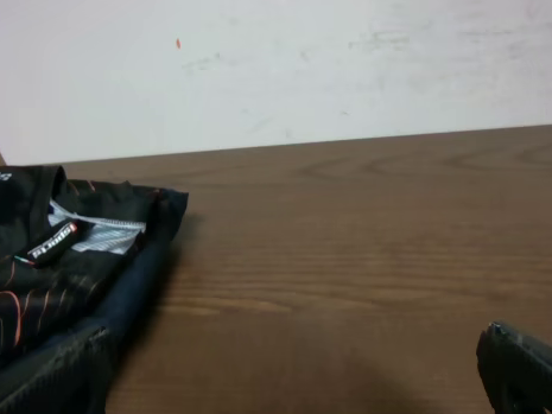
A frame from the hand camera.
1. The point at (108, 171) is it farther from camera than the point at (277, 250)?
yes
